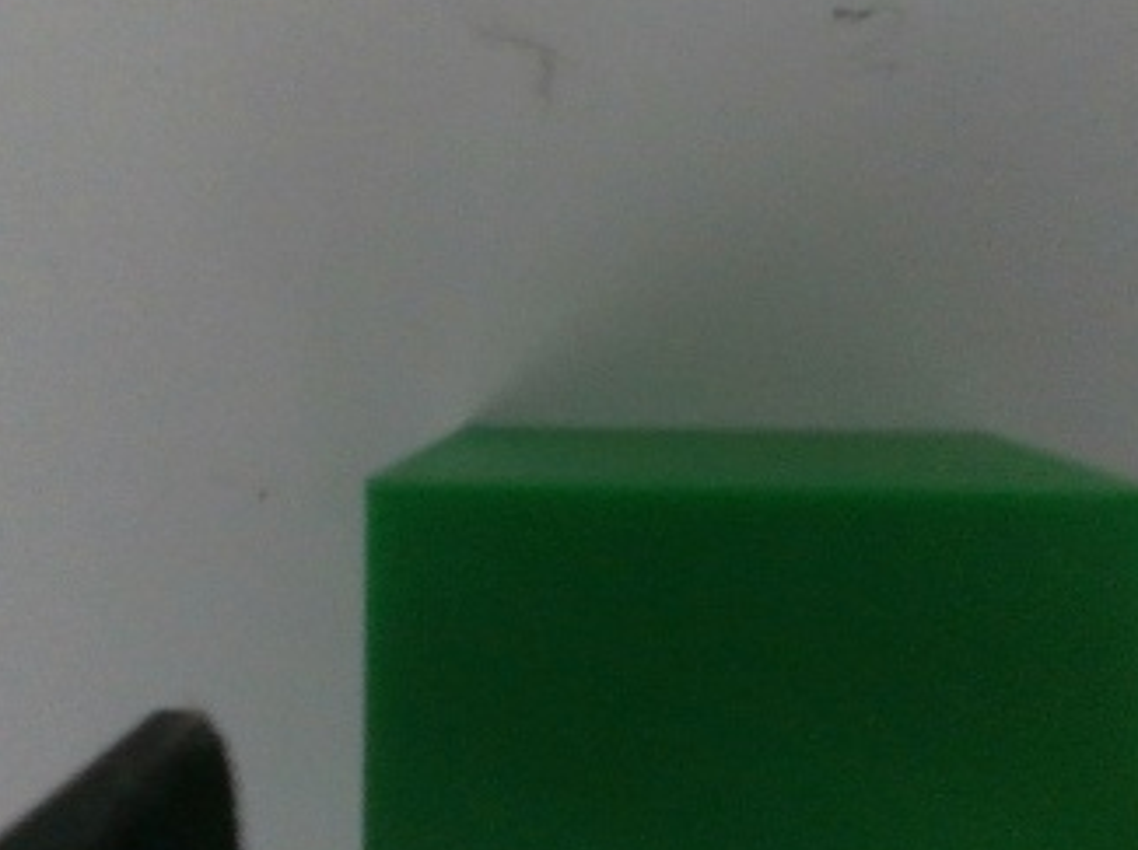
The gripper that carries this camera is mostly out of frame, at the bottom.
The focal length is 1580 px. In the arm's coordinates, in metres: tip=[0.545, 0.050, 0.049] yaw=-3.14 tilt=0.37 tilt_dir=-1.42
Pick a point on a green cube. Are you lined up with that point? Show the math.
Green cube: at (758, 760)
Going straight down, the gripper lands at: (701, 823)
Error right in the picture ≈ 0.004 m
Error up in the picture ≈ 0.008 m
Picture right, in the arm's axes = (cos(yaw), sin(yaw)) = (cos(-3.14), sin(-3.14)) = (-1.000, -0.002)
Picture up, in the arm's axes = (-sin(yaw), cos(yaw)) = (0.002, -1.000)
Move = error right × picture right + error up × picture up = 0.004 × (-1.000, -0.002) + 0.008 × (0.002, -1.000) = (-0.004, -0.008) m
Goal = tip + move = (0.545, 0.050) + (-0.004, -0.008) = (0.541, 0.042) m
Distance to move = √((-0.004)² + (-0.008)²) = 0.009 m
Lined up (within 0.02 m)? 0.009 < 0.02, so yes
